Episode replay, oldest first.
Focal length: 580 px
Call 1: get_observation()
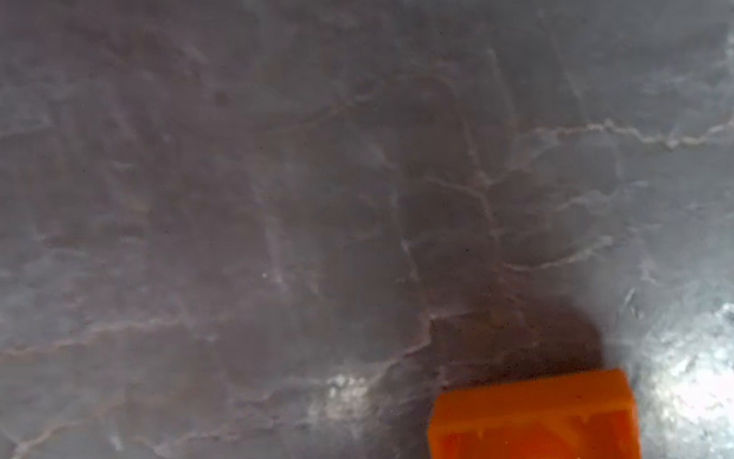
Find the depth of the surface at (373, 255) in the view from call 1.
Approx. 9.9 centimeters.
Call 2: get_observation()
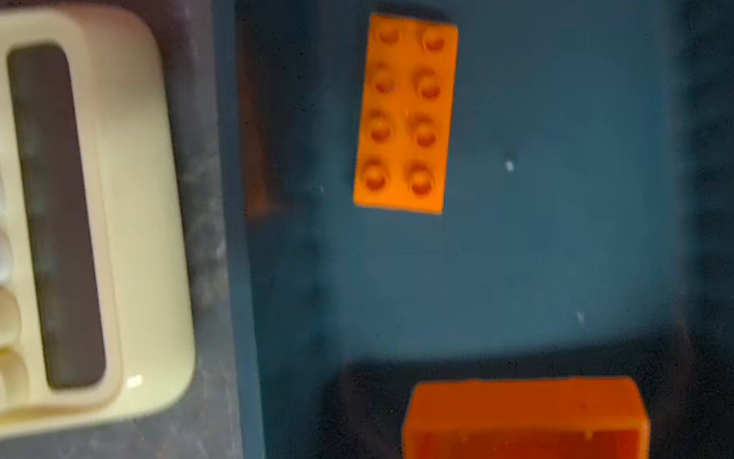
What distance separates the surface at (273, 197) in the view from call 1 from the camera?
Approx. 10.0 centimeters.
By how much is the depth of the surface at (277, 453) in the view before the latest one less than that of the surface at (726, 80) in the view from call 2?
6.2 centimeters.
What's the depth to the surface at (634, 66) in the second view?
Approx. 20.7 centimeters.
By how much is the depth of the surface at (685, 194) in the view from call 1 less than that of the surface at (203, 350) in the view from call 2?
15.3 centimeters.
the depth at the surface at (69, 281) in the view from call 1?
Approx. 11.2 centimeters.
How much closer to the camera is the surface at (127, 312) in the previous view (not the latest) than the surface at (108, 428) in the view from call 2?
12.9 centimeters.
